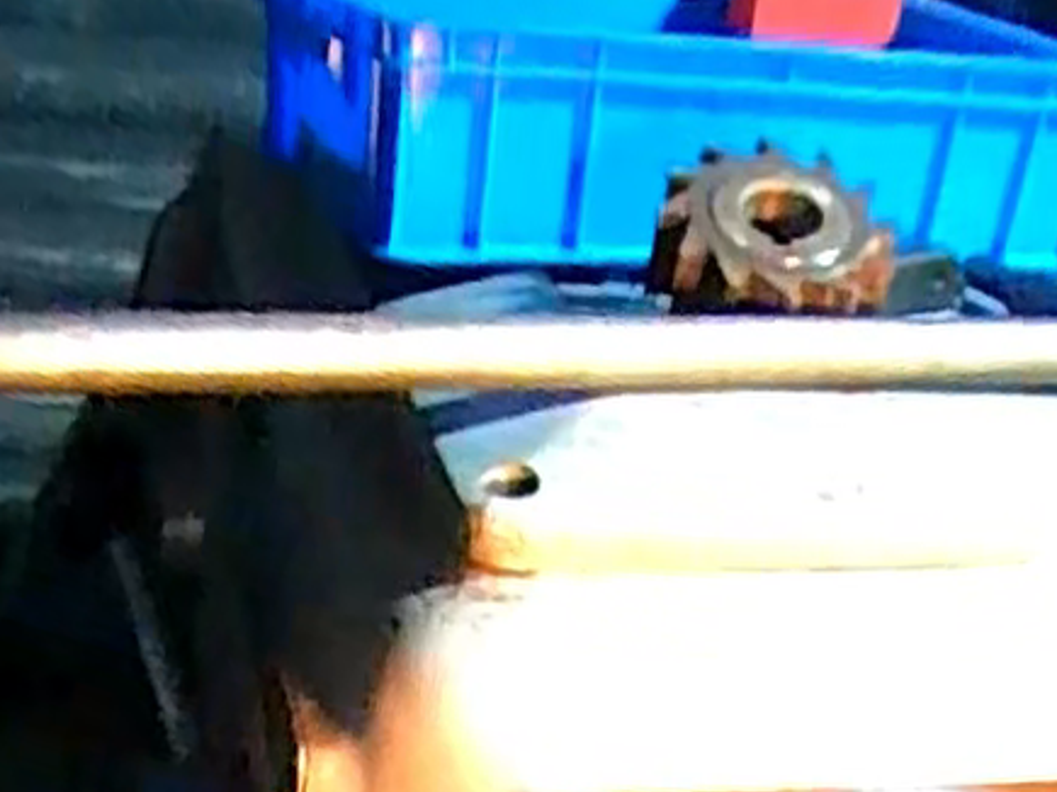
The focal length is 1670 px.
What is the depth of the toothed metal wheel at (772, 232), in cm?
52.1
